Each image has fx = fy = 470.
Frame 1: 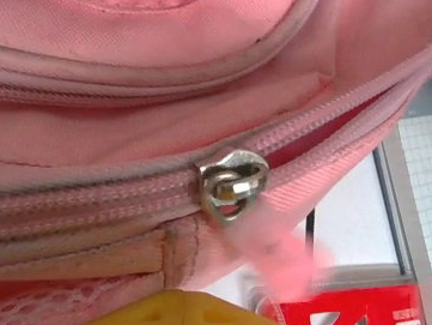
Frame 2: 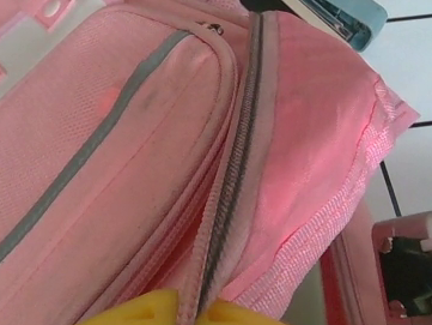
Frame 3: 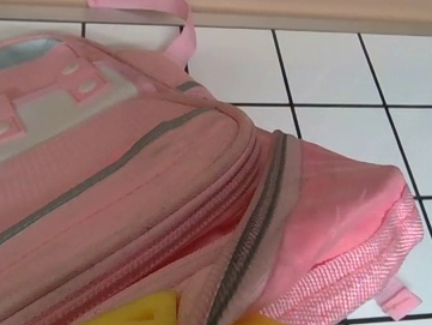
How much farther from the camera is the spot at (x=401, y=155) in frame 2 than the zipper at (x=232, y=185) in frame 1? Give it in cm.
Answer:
27.9 centimetres
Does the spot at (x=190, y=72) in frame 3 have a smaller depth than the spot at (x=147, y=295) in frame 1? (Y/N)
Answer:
N
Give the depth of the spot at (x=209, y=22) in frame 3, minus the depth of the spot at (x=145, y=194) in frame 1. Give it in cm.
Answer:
41.0 centimetres
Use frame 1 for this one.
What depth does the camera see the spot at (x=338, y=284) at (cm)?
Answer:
~18.4 centimetres
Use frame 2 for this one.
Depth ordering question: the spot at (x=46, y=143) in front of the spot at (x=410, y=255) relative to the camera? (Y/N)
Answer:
N
